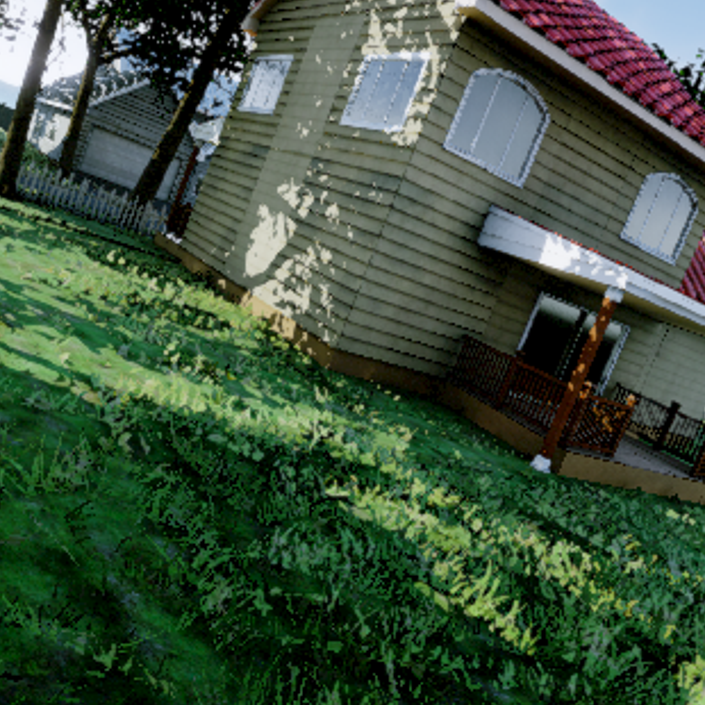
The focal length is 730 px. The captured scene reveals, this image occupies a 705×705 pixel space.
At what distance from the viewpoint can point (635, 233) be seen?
15.2 meters

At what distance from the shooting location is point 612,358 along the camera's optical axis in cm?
1607

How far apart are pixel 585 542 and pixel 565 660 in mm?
2833

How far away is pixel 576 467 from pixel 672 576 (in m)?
3.39

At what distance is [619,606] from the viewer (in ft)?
22.4

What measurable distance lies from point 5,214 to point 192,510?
12260mm

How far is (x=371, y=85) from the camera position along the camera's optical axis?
42.8 feet

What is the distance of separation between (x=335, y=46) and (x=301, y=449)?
32.4ft

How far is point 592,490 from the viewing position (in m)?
11.2

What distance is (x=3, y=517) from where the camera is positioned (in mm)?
4151

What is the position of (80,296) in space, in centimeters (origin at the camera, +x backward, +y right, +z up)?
(-1017, -393, 83)

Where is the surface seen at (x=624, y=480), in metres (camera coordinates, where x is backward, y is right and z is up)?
(-12.31, 4.31, -1.98)

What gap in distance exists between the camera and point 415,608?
5.10 m

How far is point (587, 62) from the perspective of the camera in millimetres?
12213

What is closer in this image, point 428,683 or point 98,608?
point 98,608

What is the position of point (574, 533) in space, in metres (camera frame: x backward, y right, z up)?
(-8.63, 2.45, -1.97)

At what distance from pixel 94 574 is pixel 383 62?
11160 mm

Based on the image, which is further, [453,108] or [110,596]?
[453,108]

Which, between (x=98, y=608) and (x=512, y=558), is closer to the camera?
(x=98, y=608)

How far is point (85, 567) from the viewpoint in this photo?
4.03 meters

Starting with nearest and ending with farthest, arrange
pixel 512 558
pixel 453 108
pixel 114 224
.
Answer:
pixel 512 558, pixel 453 108, pixel 114 224

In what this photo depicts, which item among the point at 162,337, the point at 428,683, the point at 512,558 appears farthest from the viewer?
the point at 162,337

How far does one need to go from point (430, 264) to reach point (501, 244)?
4.05 ft
